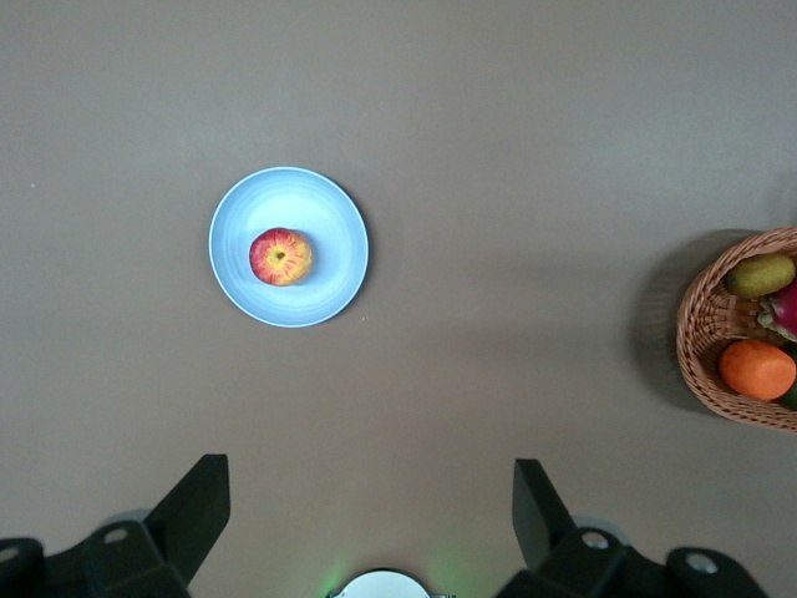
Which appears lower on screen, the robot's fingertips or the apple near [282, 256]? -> the robot's fingertips
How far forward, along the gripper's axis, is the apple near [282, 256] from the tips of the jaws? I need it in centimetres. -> 40.7 centimeters
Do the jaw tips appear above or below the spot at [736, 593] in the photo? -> above
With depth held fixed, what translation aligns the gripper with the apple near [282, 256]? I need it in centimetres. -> left: 13.1 centimeters, then up: 8.3 centimeters
